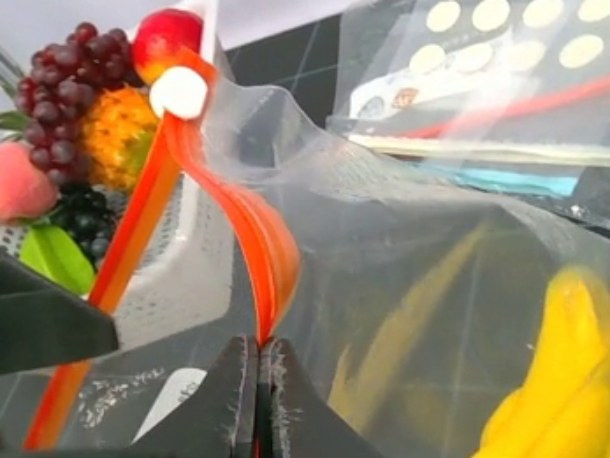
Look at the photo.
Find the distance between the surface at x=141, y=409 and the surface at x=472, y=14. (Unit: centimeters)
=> 40.7 cm
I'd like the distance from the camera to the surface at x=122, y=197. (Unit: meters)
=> 0.692 m
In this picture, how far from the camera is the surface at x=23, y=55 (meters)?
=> 0.926 m
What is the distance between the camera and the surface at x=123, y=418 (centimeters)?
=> 51.2 cm
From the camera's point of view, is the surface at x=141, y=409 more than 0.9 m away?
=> no
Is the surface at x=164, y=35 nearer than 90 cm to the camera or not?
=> yes
